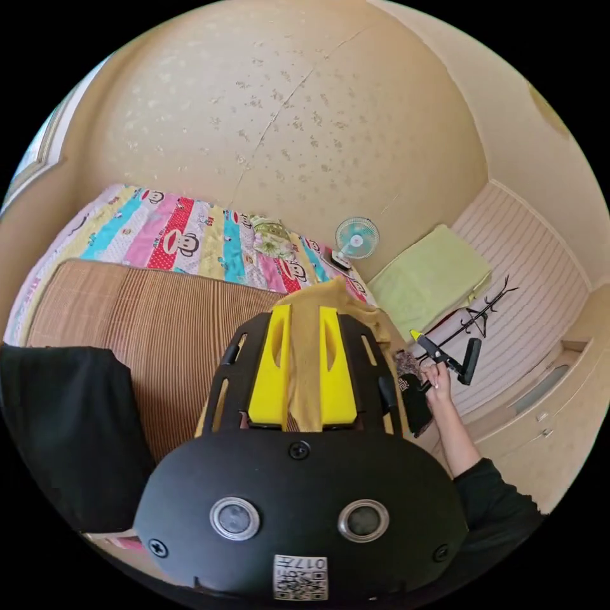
depth at the spot at pixel (370, 164) = 1.24 meters.
depth at the spot at pixel (375, 237) = 1.45 meters.
depth at the spot at pixel (410, 235) = 2.04 meters.
depth at the spot at pixel (212, 225) = 0.96 meters.
depth at the spot at pixel (288, 222) = 1.51 meters.
depth at the spot at pixel (220, 189) = 1.08 meters.
depth reading for the spot at pixel (248, 216) = 1.30 meters.
